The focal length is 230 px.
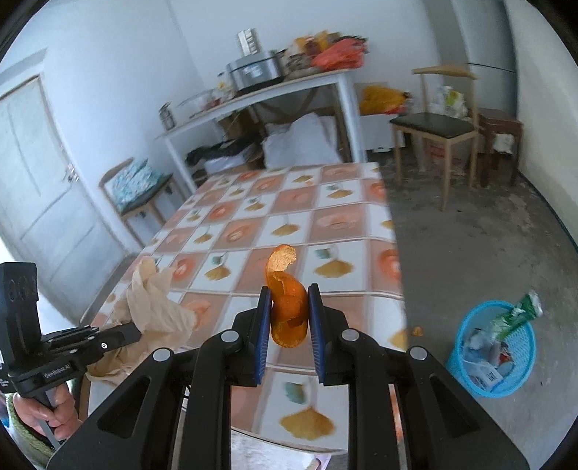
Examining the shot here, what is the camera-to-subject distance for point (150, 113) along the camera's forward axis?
1.539 meters

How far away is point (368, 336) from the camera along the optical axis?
0.247 ft

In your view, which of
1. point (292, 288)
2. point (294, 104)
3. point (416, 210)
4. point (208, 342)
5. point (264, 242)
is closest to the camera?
point (208, 342)

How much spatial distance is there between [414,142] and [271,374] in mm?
1512

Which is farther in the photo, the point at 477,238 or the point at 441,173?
the point at 441,173

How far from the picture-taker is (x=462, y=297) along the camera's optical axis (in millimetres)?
602

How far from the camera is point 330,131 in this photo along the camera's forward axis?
1442mm

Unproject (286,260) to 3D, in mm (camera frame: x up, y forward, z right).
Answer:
(-15, 131, -1)

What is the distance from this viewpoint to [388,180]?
4.296 feet

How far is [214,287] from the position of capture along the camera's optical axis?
13.23 inches

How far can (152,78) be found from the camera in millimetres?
1474

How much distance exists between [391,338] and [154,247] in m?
0.549

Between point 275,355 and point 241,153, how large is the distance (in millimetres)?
1292

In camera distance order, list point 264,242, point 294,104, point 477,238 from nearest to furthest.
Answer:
point 264,242 → point 477,238 → point 294,104

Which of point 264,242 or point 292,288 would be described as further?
point 264,242

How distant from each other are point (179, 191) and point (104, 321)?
1378 mm

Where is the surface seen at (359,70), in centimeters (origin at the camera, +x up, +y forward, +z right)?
(152.9, 162.3, 66.1)

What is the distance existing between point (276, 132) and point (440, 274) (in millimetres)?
1350

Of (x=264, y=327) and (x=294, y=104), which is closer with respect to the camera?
(x=264, y=327)

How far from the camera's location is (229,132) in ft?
5.762

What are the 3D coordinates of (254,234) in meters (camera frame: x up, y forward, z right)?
(0.001, 0.419, -0.064)

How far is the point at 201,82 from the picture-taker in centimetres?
205.9

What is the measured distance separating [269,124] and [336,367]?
1.735 m
